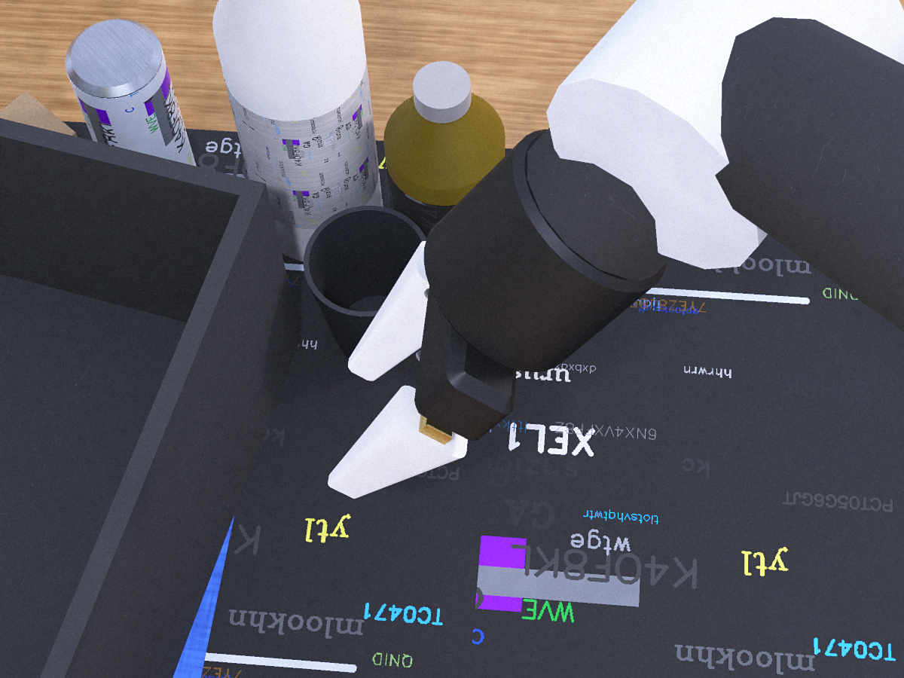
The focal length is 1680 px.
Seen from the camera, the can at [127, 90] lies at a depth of 0.91 m.
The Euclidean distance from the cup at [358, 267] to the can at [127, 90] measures 0.16 m.
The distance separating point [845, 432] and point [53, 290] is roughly 0.47 m.
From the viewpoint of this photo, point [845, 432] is 0.95 m away.
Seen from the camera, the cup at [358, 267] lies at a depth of 0.96 m.
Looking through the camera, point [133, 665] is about 0.82 m away.
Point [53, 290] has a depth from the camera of 1.00 m.
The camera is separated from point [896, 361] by 0.97 m.
